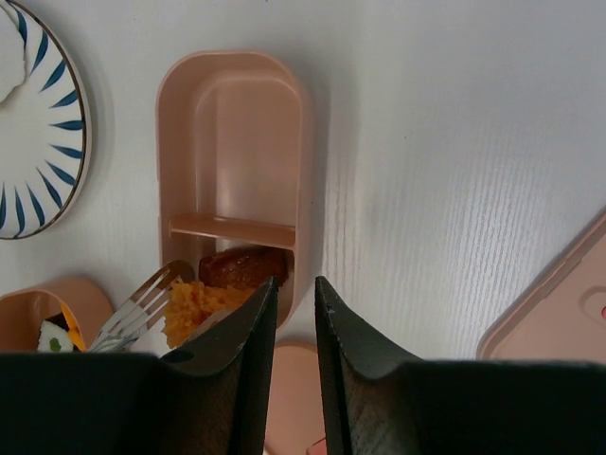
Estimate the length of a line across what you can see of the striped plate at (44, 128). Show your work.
Physical size ≈ 16.4 cm
Opposite edges: (45, 27), (45, 228)
Apparent size = 228 − 27 = 201 px
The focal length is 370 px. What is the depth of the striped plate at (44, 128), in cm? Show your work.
Distance = focal length × physical size / apparent size = 370 × 16.4 / 201 = 30.2 cm
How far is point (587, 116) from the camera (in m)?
0.22
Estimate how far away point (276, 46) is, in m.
0.26
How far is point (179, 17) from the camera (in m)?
0.27
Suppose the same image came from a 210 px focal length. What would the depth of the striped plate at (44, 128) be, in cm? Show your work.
Distance = focal length × physical size / apparent size = 210 × 16.4 / 201 = 17.1 cm
